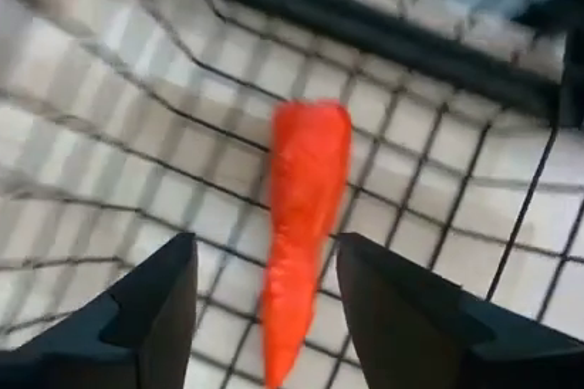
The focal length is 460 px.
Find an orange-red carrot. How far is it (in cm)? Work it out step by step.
Position in the image: (311, 134)
Endpoints: (296, 357), (314, 102)
Apparent size = √((314 − 296)² + (357 − 102)²) = 256 px
Actual size ≈ 12.6 cm
Depth = focal length × actual size ÷ apparent size = 460 × 12.6 ÷ 256 = 22.6 cm
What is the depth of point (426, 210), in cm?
25.2
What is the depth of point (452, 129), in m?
0.254
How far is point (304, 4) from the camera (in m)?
0.241
